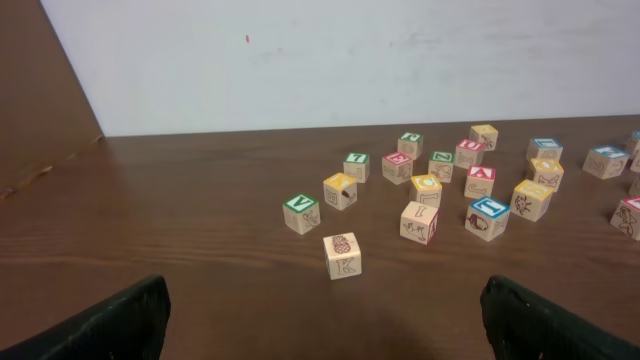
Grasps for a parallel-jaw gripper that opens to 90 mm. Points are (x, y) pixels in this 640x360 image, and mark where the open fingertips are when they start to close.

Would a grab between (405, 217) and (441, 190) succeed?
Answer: No

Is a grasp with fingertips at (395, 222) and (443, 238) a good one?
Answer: Yes

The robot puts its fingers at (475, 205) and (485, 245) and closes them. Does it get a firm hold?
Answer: Yes

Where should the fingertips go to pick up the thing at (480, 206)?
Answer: [[459, 228], [509, 220]]

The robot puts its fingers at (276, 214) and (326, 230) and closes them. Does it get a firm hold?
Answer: Yes

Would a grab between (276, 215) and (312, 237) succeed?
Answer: Yes

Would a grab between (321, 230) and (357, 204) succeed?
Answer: No

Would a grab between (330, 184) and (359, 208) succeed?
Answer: Yes

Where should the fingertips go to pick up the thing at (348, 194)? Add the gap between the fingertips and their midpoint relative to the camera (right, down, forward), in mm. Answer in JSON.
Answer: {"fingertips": [[328, 209], [362, 192]], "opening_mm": 53, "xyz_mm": [29, 25, 400]}

